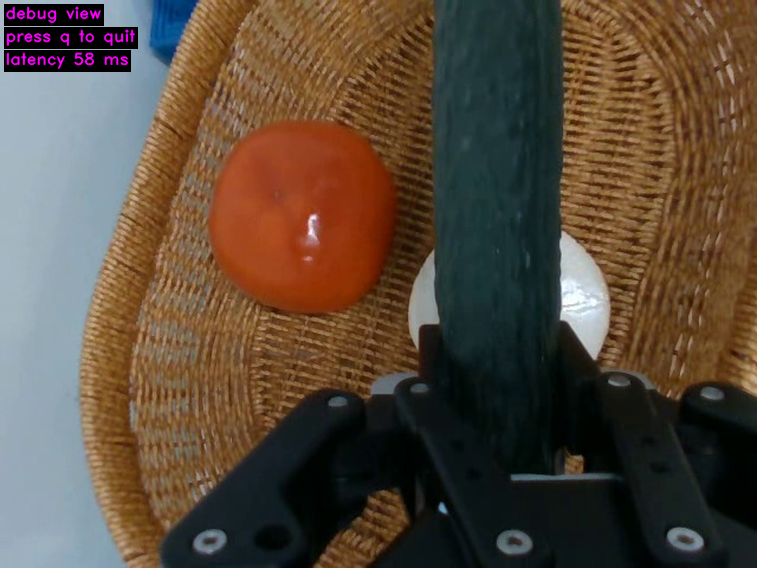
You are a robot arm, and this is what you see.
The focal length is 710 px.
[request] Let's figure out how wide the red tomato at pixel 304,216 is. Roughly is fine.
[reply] Approximately 81 millimetres.
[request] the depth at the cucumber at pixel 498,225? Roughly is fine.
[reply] Approximately 158 millimetres.
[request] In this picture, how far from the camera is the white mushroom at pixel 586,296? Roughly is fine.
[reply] Approximately 279 millimetres.
